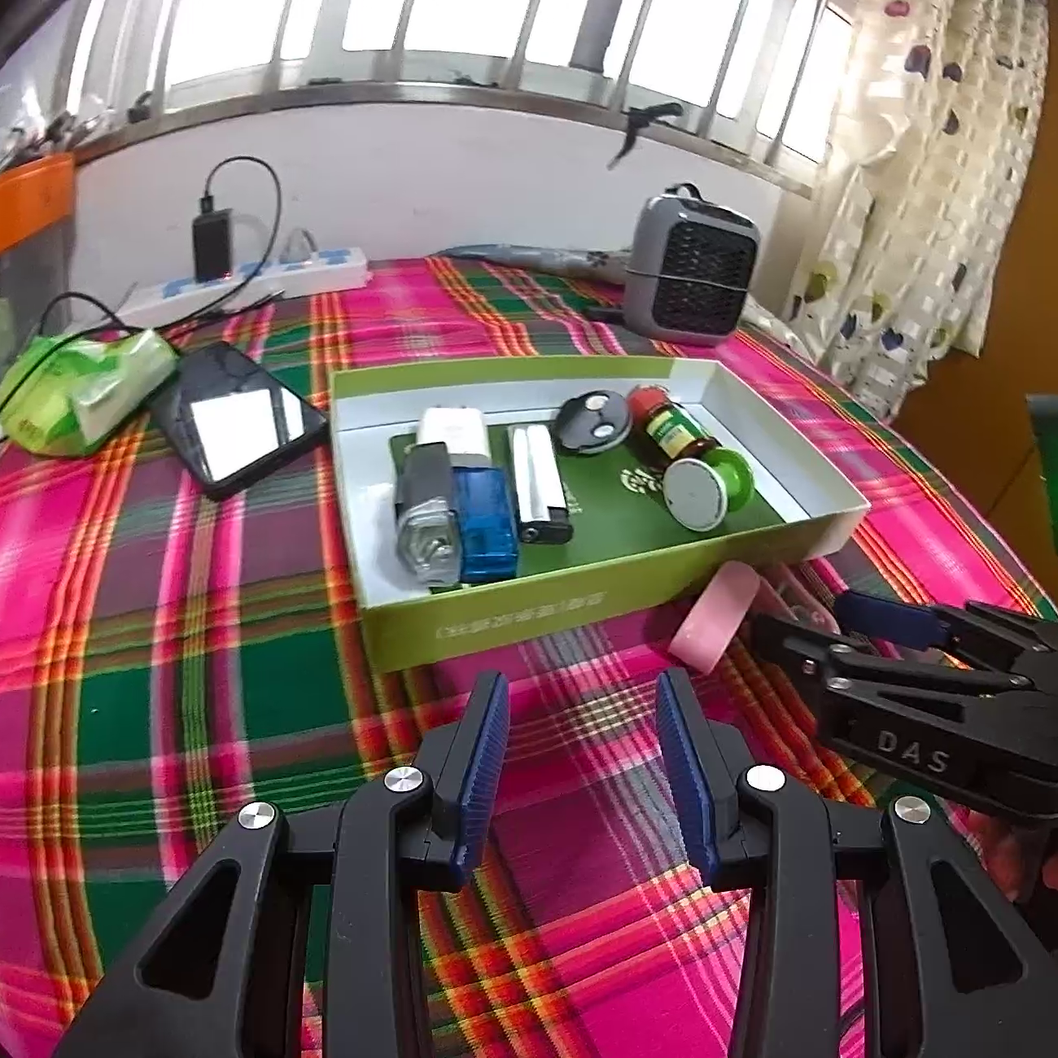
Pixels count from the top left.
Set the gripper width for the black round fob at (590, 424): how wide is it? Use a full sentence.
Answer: The breadth of the black round fob at (590, 424) is about 4.1 cm.
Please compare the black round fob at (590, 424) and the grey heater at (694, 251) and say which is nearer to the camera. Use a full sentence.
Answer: Checking the black round fob at (590, 424) against the grey heater at (694, 251), the one with less depth is the black round fob.
